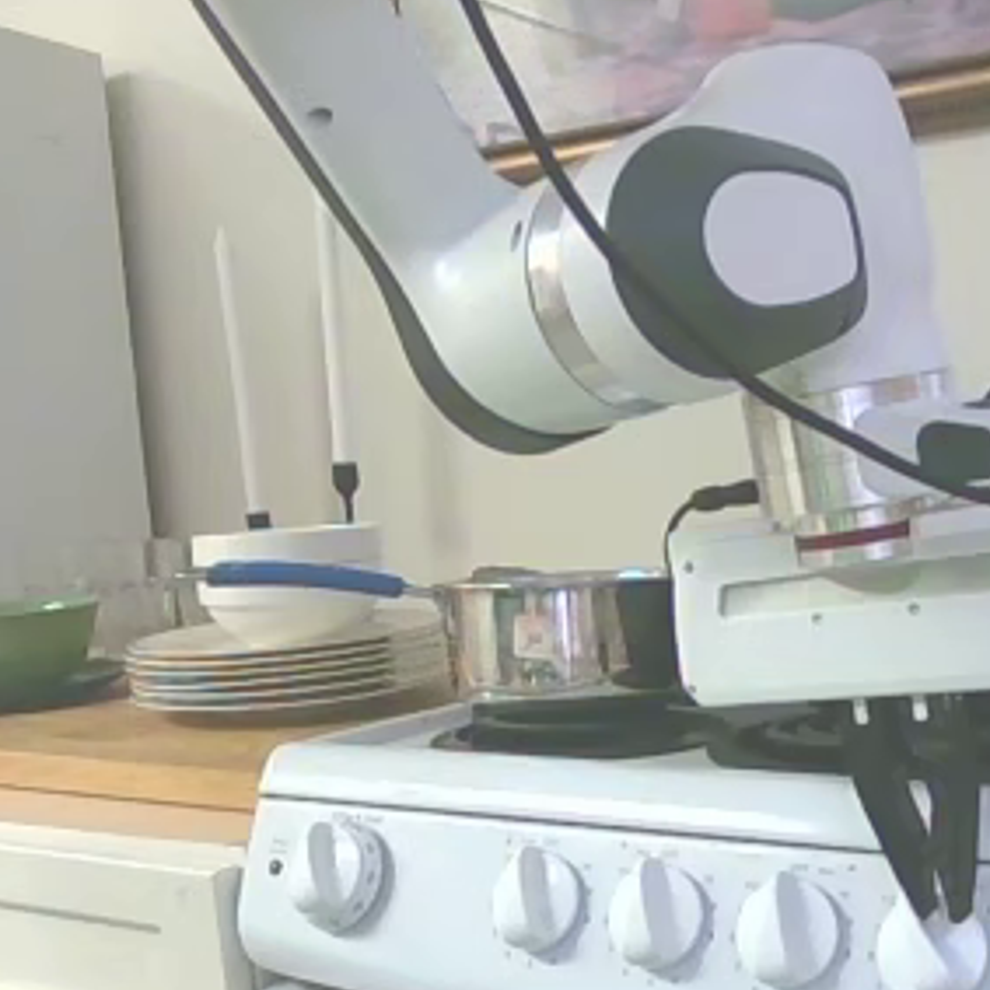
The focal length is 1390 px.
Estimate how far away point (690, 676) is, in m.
0.619
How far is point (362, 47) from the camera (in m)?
0.497
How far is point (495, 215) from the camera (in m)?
0.517
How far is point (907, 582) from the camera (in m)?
0.550
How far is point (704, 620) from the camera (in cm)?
60.8
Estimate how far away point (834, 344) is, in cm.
50.2
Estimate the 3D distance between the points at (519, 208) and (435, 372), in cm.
7.5
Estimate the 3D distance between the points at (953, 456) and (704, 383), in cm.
10.1
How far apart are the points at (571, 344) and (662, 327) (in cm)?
4.1
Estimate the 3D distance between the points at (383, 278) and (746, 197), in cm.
15.9
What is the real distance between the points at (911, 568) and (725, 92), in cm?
19.1
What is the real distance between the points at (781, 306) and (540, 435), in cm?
12.6
